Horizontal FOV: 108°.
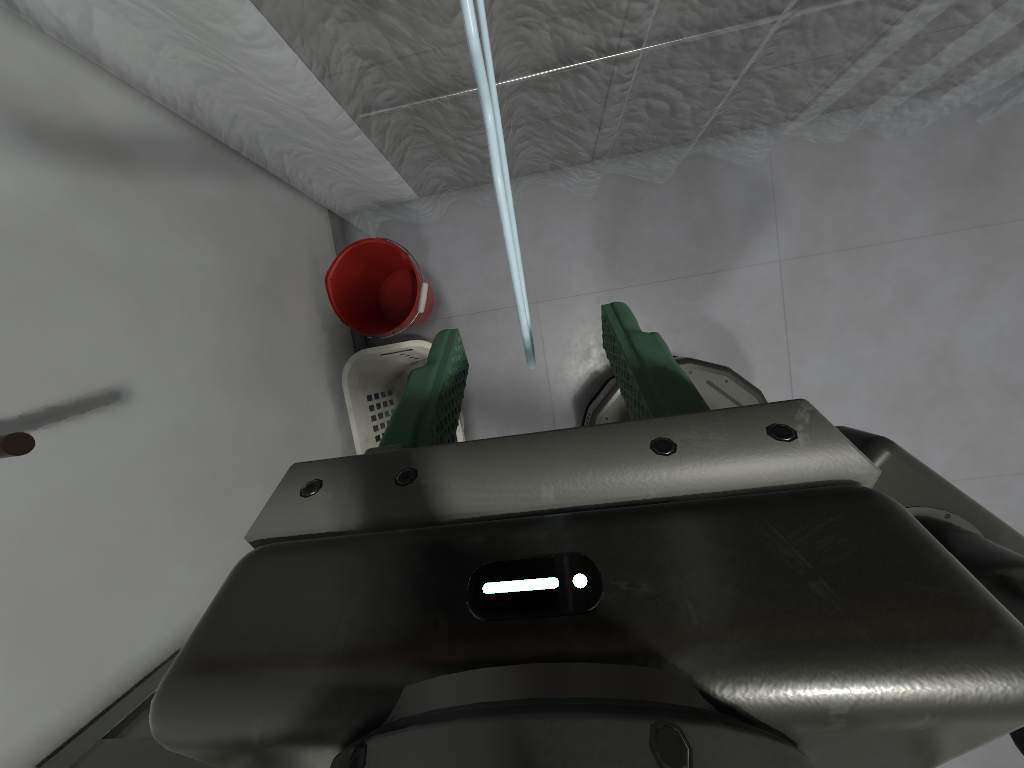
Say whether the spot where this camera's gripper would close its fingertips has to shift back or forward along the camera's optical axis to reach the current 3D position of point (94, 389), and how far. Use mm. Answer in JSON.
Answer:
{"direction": "forward", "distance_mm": 386}

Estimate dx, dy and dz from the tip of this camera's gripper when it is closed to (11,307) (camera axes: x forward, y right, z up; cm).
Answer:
(31.3, -65.0, 7.7)

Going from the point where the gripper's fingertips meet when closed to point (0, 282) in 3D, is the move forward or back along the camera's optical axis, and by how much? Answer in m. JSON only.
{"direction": "forward", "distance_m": 0.306}

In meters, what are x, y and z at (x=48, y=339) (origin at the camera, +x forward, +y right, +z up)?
(0.506, -0.632, 0.061)

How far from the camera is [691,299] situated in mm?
1247

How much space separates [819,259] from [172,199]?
5.627 feet

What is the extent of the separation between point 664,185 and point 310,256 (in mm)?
1148

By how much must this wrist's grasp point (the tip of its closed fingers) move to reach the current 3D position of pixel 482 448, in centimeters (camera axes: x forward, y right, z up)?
(-8.5, -1.5, -3.4)

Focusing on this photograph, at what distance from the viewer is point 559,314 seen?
1294mm

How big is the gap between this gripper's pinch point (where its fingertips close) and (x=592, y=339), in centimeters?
116.9

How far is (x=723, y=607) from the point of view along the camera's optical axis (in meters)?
0.05

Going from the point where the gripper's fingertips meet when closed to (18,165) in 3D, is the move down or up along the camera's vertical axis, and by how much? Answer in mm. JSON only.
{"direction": "up", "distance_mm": 275}

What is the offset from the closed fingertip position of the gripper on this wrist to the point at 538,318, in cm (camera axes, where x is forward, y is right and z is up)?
(114.0, 8.5, 20.9)

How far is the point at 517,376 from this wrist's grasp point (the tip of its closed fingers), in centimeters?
116.7

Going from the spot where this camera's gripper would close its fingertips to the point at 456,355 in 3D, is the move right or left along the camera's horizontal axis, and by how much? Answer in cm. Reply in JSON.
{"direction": "left", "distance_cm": 3.1}

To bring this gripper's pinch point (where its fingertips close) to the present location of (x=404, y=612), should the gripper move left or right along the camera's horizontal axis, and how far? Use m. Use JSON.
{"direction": "left", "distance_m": 0.024}

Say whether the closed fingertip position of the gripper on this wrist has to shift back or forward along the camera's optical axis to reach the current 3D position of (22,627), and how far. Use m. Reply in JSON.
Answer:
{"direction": "forward", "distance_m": 0.283}

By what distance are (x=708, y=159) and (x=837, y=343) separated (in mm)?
734

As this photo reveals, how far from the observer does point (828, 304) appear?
120.8 cm

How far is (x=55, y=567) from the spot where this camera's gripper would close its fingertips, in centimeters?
72.7
